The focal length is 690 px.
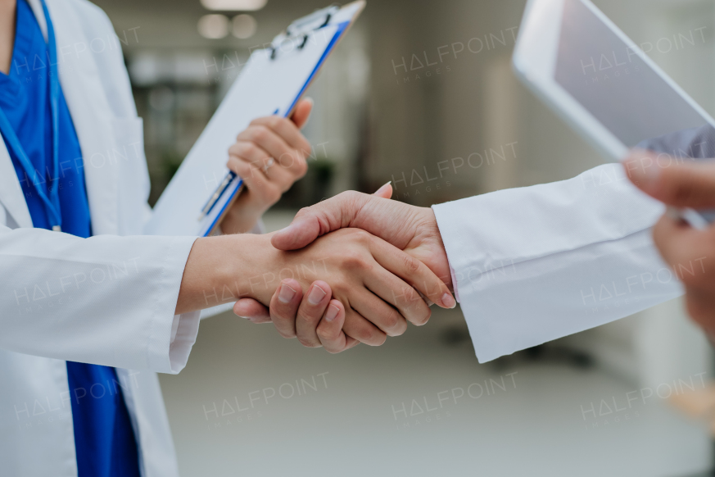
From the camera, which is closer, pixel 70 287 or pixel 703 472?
pixel 70 287

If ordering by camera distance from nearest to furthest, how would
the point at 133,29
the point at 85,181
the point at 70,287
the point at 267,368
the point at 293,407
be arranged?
the point at 70,287
the point at 85,181
the point at 293,407
the point at 267,368
the point at 133,29

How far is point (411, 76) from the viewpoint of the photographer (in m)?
8.51

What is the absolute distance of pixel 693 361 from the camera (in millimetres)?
3574

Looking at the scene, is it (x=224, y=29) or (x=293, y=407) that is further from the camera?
(x=224, y=29)

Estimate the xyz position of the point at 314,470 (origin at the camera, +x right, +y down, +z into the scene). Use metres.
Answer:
(-0.19, 1.03, 3.06)

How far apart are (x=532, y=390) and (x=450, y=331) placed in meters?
1.35

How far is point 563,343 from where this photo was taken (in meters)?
4.70

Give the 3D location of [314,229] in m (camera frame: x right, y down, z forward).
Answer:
(-0.06, -0.01, 1.04)

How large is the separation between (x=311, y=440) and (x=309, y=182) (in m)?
8.17

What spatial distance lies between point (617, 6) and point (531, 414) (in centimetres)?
246

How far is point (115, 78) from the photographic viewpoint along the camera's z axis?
120 cm

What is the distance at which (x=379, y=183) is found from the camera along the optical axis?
9.31 meters

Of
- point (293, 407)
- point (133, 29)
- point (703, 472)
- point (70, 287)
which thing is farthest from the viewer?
point (133, 29)

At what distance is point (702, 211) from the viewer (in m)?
0.45

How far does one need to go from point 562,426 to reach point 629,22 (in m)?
2.35

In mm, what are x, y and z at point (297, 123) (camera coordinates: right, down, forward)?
(-107, -207, 1249)

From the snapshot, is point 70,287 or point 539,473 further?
point 539,473

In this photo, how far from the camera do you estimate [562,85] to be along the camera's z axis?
47 centimetres

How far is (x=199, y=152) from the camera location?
1353 millimetres

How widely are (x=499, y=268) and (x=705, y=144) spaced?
15.7 inches

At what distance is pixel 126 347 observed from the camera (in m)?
0.83

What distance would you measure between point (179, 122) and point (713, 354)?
32.0ft
